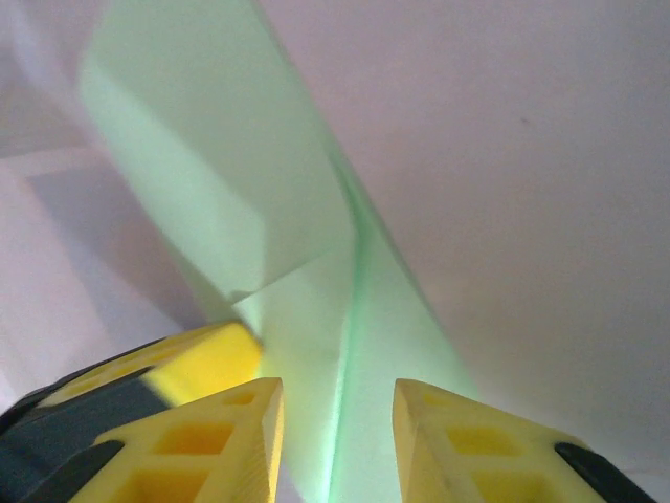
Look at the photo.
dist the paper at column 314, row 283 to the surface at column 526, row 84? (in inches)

2.9

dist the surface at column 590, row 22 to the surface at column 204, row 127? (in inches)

3.9

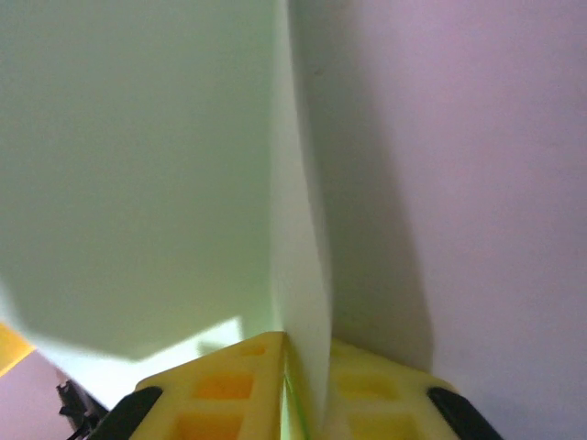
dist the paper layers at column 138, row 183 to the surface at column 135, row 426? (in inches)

2.3

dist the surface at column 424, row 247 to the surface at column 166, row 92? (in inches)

2.4

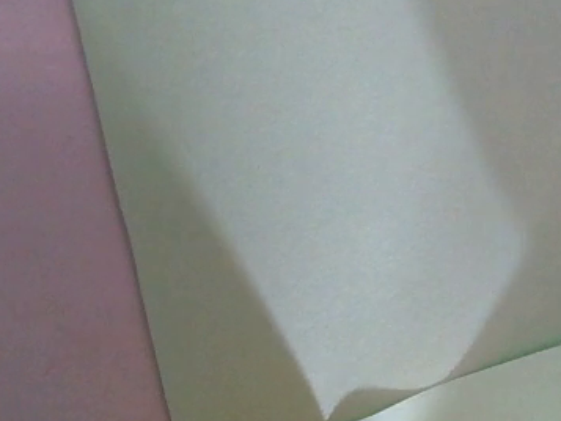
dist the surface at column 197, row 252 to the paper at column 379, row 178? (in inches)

1.1

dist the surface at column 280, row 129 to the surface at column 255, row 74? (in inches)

0.3

